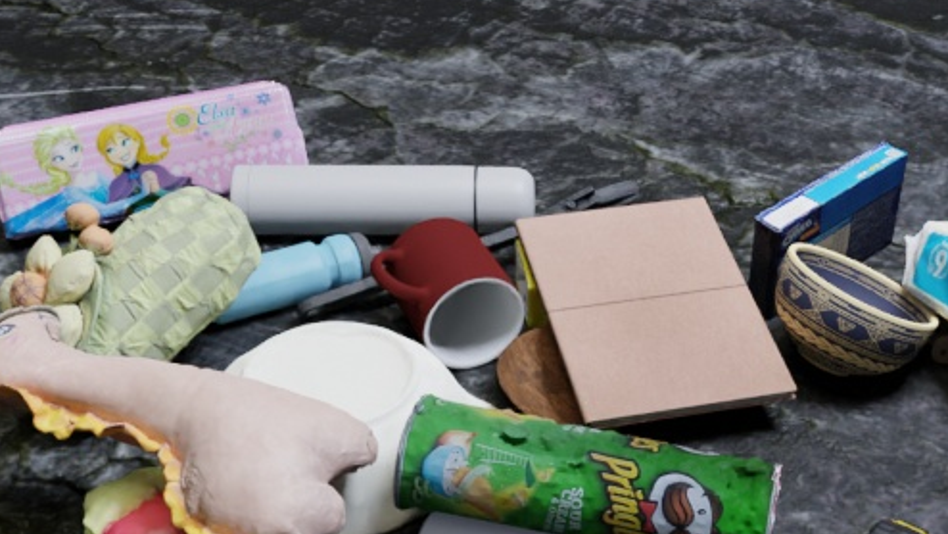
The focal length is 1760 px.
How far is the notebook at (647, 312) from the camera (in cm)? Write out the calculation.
Opposite edges: (497, 371), (790, 371)
Physical span parallel to the image plane ≈ 20.0 cm
Span in the image = 790 − 497 = 293 px
Distance = focal length × physical span / span in the image = 1760 × 20.0 / 293 = 120.1 cm
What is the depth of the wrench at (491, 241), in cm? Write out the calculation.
Opposite edges: (299, 316), (640, 185)
Physical span parallel to the image plane ≈ 26.6 cm
Span in the image = √((640 − 299)² + (316 − 185)²) = 365 px
Distance = focal length × physical span / span in the image = 1760 × 26.6 / 365 = 128.3 cm
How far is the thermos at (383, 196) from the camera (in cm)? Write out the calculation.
Opposite edges: (231, 200), (535, 200)
Physical span parallel to the image plane ≈ 22.8 cm
Span in the image = 535 − 231 = 304 px
Distance = focal length × physical span / span in the image = 1760 × 22.8 / 304 = 132.0 cm
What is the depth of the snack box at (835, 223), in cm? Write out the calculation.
Opposite edges: (748, 274), (902, 184)
Physical span parallel to the image plane ≈ 13.0 cm
Span in the image = √((902 − 748)² + (274 − 184)²) = 178 px
Distance = focal length × physical span / span in the image = 1760 × 13.0 / 178 = 128.5 cm
